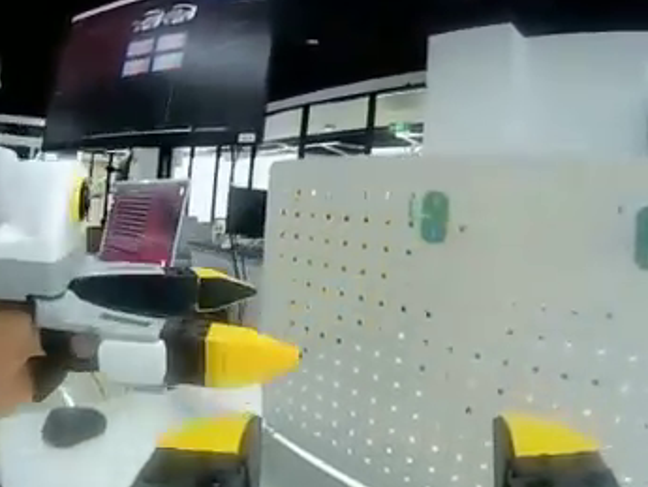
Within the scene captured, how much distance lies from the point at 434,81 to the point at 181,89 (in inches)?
106.51

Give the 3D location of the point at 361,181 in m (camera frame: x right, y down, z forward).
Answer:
(0.037, -0.062, 0.390)

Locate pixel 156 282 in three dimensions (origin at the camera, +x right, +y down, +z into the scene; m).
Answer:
(-0.108, 0.025, 0.239)

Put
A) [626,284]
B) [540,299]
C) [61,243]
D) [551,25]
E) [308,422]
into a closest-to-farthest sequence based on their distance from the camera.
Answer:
[61,243], [626,284], [540,299], [308,422], [551,25]

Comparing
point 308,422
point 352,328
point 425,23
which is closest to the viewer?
point 352,328

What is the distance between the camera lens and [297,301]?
1.514 ft

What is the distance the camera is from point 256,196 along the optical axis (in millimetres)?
2968

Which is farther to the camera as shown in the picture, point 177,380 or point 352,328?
point 352,328

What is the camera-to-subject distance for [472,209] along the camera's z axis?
12.04 inches

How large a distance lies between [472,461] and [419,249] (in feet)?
0.663

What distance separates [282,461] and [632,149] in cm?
264.2

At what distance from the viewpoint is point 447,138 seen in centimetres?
284.3

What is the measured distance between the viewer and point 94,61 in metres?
0.730

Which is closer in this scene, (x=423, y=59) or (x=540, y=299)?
(x=540, y=299)

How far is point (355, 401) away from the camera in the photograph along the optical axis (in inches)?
15.74

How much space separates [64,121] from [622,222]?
1.015 meters

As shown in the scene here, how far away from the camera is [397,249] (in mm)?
360

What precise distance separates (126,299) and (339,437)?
0.988 feet

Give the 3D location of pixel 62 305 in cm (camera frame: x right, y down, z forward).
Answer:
(-12.7, 3.0, 16.1)

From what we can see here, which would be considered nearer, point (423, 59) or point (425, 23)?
point (425, 23)

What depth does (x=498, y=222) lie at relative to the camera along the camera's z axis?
0.289 m

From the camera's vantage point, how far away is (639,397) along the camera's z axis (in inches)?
8.00

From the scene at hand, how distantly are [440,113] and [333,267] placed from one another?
281.1cm
